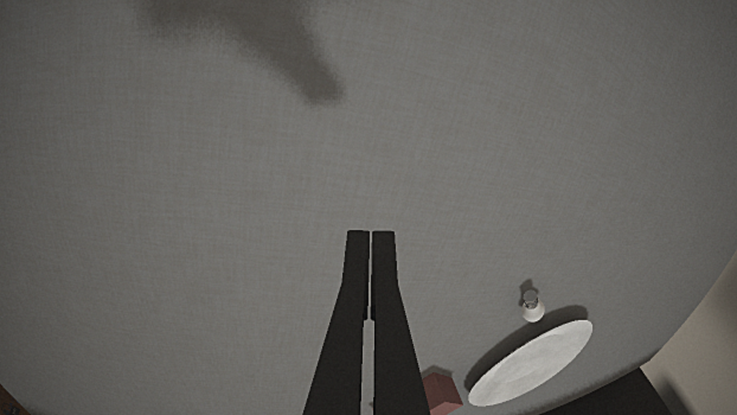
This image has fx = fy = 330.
The block at pixel x=441, y=395 lies at roughly 12 in from the camera.
Comparing the bulb at pixel x=532, y=306 and the plate at pixel x=531, y=364, the more distant object is the plate.
A string stretched from the bulb at pixel x=532, y=306 to the spot at pixel x=635, y=312 would measure 15 in.
The actual distance between the plate at pixel x=531, y=364 and the block at pixel x=441, y=395 is close to 7 in.
Judging by eye, the spot at pixel x=212, y=232 is 7 in from the camera.
Relative to the camera, the spot at pixel x=472, y=113 sits at a depth of 7 in.
The camera sees the spot at pixel x=377, y=164 at a depth of 7 in.
